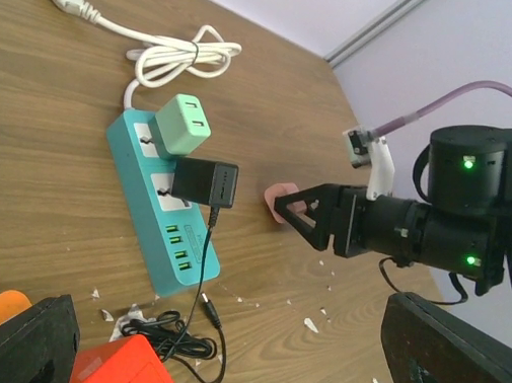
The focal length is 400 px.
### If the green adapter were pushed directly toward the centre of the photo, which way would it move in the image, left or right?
Right.

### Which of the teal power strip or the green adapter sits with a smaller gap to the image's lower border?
The teal power strip.

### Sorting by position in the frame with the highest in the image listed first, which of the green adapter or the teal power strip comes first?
The green adapter.

